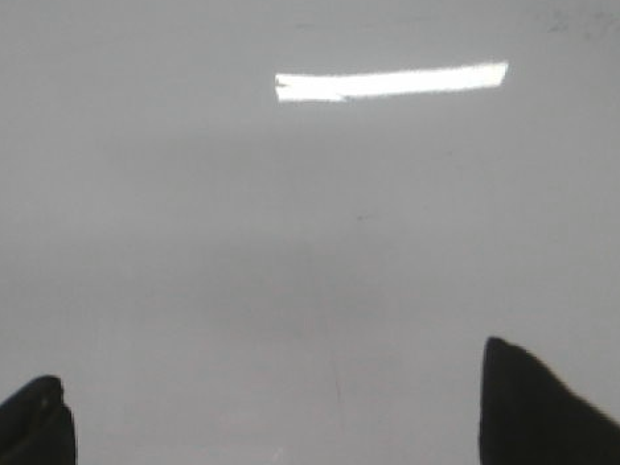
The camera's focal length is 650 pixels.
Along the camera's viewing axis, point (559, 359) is 33.5 centimetres out.
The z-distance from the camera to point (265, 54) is 33.1 centimetres.
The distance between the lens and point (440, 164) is 33.1 centimetres.
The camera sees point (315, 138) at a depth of 33.3 centimetres.
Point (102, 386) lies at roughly 35.2 centimetres from the camera.
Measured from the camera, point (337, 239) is 33.6 centimetres away.
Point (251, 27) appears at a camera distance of 33.1 centimetres.
